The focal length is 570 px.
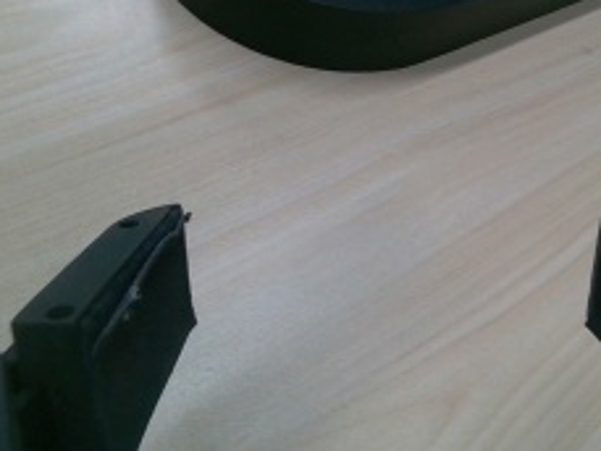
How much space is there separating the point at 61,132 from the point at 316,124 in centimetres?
8.2

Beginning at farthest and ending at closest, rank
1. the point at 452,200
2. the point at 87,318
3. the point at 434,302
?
the point at 452,200 > the point at 434,302 > the point at 87,318

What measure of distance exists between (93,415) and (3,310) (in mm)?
97

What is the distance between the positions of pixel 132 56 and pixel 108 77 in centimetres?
1.3

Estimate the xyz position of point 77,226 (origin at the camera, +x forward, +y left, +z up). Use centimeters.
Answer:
(16.6, 6.3, 0.0)

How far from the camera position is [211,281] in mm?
165

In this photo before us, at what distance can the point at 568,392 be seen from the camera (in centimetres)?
16.5

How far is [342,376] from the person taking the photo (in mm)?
157

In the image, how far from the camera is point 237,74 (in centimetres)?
20.5

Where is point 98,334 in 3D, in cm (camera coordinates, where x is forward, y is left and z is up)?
(6.9, 2.4, -1.3)

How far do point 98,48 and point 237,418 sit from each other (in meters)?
0.133

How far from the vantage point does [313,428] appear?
0.149m

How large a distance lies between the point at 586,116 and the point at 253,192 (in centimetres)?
14.7

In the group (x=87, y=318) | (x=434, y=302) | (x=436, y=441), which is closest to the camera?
(x=87, y=318)

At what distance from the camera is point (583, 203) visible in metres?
0.204

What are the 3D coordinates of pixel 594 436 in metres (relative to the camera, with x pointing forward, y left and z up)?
(0.160, -0.084, -0.061)

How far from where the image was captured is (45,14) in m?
0.202

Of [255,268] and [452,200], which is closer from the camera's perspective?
[255,268]

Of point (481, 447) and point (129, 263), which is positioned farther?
point (481, 447)

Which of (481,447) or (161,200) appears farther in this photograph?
(161,200)

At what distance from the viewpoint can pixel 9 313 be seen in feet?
0.496

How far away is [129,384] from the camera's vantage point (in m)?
0.077

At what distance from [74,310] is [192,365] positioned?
88 millimetres
